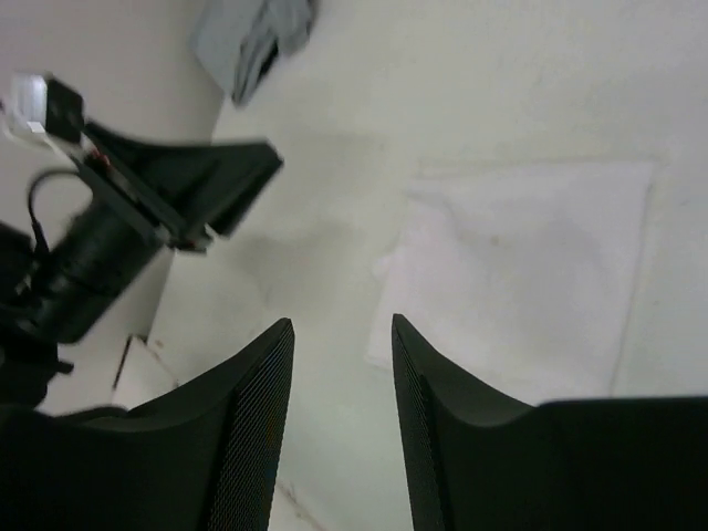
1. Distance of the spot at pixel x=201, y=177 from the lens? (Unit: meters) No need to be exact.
That's 0.30 meters.
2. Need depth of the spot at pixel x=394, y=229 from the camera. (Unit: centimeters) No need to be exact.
I'd say 38 centimeters.
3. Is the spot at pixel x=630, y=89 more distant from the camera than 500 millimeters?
No
